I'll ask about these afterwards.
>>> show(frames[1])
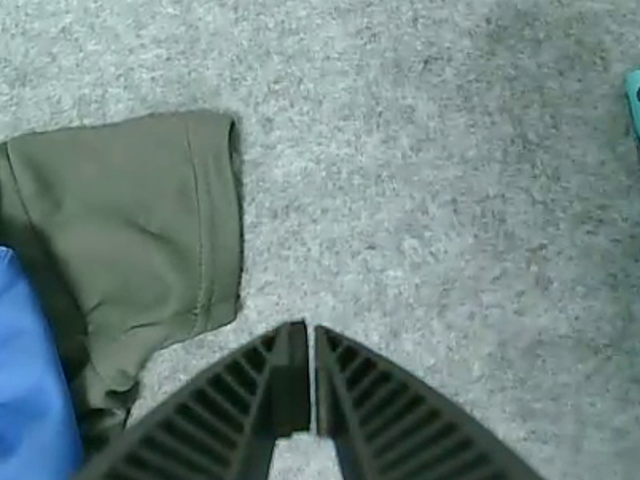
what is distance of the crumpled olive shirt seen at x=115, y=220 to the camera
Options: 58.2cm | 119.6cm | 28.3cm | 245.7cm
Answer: 28.3cm
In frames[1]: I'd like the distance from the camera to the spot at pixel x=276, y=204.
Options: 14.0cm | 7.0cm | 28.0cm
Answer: 28.0cm
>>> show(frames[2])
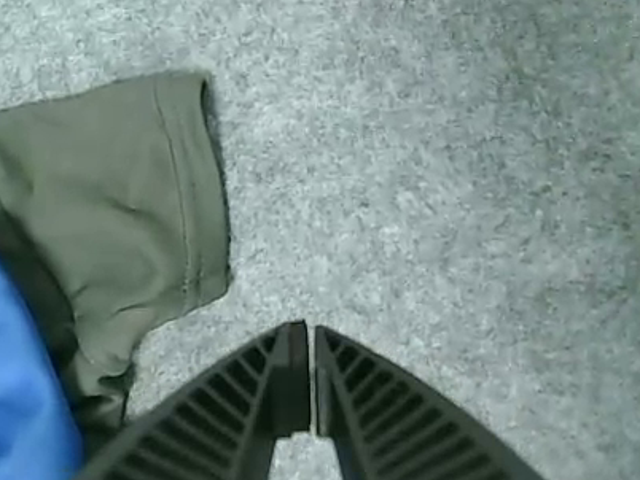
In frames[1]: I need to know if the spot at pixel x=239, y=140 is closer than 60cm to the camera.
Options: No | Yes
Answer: Yes
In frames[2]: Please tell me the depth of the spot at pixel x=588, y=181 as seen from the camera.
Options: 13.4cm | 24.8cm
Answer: 24.8cm
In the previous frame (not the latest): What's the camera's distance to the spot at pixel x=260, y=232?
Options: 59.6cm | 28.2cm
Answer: 28.2cm
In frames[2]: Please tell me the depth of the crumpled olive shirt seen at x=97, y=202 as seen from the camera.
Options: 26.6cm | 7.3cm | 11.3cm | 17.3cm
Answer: 26.6cm
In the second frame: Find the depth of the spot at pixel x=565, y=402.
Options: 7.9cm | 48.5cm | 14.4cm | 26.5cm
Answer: 26.5cm
